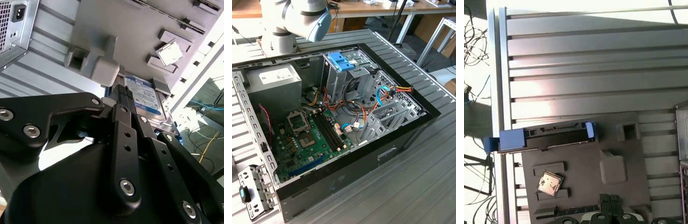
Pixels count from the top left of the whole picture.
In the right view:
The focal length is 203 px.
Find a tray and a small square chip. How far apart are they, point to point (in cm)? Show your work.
Tray: pixel (585, 164), depth ≈ 36.4 cm
Small square chip: pixel (549, 183), depth ≈ 35.0 cm
Difference across the image ≈ 6.9 cm
Depth difference = 36.4 - 35.0 = 1.4 cm
Straight-line distance = √(difference across the image² + depth difference²) = √(6.9² + 1.4²) = 7.0 cm
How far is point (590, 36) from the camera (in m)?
0.382
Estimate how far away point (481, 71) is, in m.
1.213
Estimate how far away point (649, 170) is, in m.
0.373
